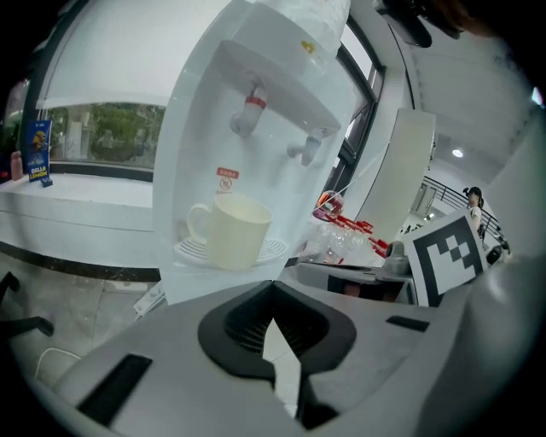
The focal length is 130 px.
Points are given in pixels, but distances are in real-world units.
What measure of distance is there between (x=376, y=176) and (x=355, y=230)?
0.75 meters

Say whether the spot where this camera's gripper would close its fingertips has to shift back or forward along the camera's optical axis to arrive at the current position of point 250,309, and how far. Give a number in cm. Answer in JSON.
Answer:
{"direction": "back", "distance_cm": 3.4}

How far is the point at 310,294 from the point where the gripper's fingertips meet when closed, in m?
0.04

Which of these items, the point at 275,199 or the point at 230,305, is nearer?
the point at 230,305

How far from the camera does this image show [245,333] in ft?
0.22

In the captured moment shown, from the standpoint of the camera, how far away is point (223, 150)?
0.17 meters

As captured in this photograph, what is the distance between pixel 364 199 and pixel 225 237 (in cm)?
141.9

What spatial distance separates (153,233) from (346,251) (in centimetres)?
90.2

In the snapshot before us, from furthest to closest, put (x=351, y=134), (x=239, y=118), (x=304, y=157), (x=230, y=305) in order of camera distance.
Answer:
(x=351, y=134)
(x=304, y=157)
(x=239, y=118)
(x=230, y=305)

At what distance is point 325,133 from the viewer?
213mm

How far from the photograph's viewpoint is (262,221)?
6.18 inches

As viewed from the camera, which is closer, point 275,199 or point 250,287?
point 250,287

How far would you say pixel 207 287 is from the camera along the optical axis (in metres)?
0.23

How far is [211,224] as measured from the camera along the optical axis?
0.15m

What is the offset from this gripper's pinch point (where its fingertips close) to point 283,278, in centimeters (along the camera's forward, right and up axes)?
(71.7, 6.8, -35.3)

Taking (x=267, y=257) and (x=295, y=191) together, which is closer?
(x=267, y=257)

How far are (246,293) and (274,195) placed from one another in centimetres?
19.7

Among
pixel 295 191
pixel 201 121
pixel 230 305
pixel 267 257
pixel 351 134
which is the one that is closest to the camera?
pixel 230 305

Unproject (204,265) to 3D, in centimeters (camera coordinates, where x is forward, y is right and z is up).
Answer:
(19.1, -11.2, -7.6)

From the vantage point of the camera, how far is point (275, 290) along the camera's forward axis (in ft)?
0.31

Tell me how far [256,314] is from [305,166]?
26.2 cm

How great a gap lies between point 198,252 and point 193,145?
155 mm

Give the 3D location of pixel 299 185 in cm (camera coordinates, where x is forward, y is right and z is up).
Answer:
(26.9, 5.7, 7.1)

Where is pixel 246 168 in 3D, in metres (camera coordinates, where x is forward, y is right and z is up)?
(0.199, -0.043, 0.082)

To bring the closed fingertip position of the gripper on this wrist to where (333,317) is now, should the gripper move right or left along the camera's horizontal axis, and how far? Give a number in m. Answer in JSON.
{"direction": "right", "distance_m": 0.024}

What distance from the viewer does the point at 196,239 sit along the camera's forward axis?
0.17m

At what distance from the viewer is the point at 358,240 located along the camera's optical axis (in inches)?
30.56
